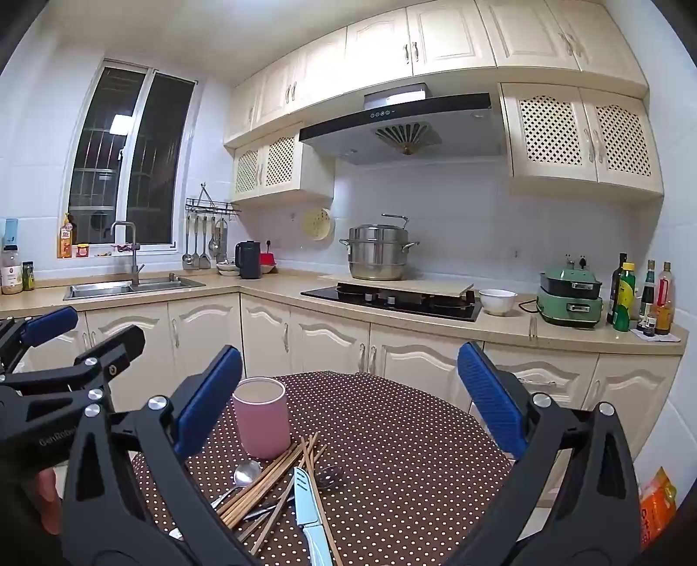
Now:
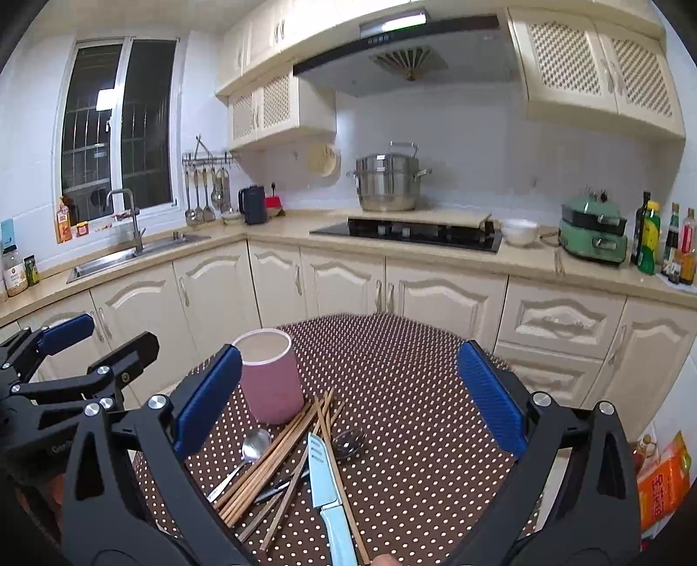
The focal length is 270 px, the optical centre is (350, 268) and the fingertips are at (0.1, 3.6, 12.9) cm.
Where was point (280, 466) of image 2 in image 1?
[268, 491]
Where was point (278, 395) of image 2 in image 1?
[268, 433]
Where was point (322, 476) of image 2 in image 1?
[305, 501]
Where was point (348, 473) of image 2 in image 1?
[328, 501]
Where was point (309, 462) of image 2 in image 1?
[295, 489]
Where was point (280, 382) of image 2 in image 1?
[271, 422]
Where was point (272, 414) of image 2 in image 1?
[262, 450]
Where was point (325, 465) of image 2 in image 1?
[309, 492]
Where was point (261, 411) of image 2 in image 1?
[252, 446]
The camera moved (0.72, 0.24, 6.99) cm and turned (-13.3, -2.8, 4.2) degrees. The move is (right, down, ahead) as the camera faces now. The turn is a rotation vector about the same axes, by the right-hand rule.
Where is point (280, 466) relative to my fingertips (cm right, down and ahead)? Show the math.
Same point in image 1: (268, 491)
Lens distortion: too large to triangulate
Depth by eye: about 24.9 cm
Right of the camera: about -8.3 cm
Down from the camera: about 23.6 cm
From the fingertips = (right, down, depth) - fingertips = (-8.3, 23.6, 24.9) - (0.1, 3.6, 12.9) = (-8.4, 20.0, 12.0) cm
If I closed now, would that point be between the fingertips? no
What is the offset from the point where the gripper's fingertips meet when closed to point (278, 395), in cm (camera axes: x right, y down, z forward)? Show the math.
Same point in image 1: (268, 433)
Lens distortion: too large to triangulate
Depth by eye: about 30.5 cm
Right of the camera: about -9.1 cm
Down from the camera: about 16.1 cm
From the fingertips = (right, down, depth) - fingertips = (-9.1, 16.1, 30.5) - (0.1, 3.6, 12.9) = (-9.2, 12.5, 17.6) cm
If I closed now, would that point be between the fingertips? no
